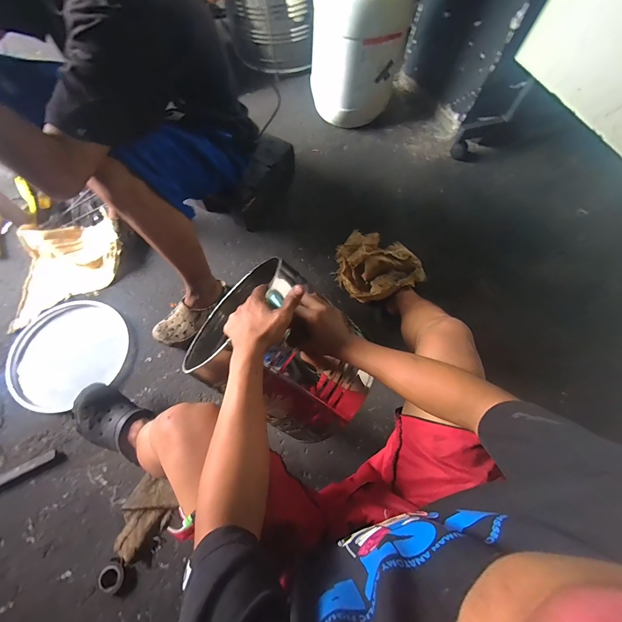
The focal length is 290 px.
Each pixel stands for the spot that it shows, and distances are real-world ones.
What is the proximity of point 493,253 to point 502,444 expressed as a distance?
969mm

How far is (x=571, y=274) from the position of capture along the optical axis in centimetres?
120.6

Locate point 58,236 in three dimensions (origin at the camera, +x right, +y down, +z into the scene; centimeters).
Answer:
(-81.3, -24.0, 92.9)

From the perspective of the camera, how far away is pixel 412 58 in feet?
3.969

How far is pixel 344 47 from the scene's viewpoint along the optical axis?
3.163 ft

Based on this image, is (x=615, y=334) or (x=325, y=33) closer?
(x=325, y=33)

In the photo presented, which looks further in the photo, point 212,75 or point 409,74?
point 409,74

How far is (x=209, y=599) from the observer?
8.53 inches

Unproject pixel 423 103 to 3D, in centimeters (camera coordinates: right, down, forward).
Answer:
(49.8, -91.9, 127.8)

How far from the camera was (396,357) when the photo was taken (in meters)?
0.437

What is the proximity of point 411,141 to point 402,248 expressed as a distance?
601 millimetres

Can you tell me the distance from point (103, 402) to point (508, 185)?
1.666 metres

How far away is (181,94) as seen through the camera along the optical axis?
600mm

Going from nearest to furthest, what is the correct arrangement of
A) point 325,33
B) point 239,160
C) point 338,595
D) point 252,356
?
point 338,595, point 252,356, point 239,160, point 325,33

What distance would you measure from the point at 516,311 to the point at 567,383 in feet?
1.256

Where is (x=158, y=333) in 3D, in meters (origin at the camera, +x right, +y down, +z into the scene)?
(-0.428, 0.063, 0.807)

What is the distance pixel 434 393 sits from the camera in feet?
1.320

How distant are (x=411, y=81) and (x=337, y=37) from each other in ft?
1.526

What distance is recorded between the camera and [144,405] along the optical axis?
78.2 centimetres

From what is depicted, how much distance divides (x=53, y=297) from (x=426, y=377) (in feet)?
3.484

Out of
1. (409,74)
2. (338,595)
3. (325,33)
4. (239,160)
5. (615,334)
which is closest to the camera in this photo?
(338,595)

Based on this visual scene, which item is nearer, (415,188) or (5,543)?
(5,543)

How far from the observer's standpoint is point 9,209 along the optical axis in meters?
0.911
